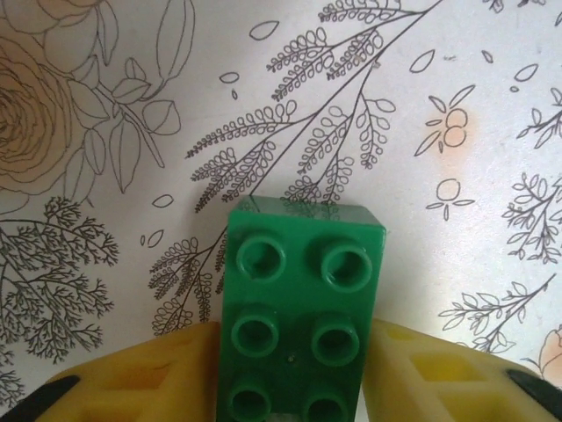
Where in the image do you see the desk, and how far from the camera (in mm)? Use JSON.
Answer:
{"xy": [457, 105], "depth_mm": 79}

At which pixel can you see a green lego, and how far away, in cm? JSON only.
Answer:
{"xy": [299, 265], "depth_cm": 7.0}

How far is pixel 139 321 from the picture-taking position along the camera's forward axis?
0.311 feet

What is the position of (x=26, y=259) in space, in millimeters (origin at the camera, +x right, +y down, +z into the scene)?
(-70, 13, 93)

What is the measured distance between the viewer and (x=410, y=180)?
0.083m

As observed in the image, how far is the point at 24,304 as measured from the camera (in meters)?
0.095

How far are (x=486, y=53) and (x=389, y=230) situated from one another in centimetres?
4.6

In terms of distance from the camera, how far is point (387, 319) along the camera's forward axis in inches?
3.59

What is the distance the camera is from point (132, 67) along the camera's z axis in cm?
8.1

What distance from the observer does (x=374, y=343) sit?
0.076 metres

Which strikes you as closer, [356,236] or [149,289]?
[356,236]

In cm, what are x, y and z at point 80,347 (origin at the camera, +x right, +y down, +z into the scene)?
(-5.9, 3.9, 9.8)

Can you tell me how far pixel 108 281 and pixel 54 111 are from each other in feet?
0.150

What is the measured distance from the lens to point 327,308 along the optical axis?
0.234 feet

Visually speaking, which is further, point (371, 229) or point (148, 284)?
point (148, 284)

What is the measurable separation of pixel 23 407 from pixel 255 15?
3.46 inches

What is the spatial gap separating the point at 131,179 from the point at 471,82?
0.085 meters

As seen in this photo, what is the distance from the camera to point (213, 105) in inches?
3.22
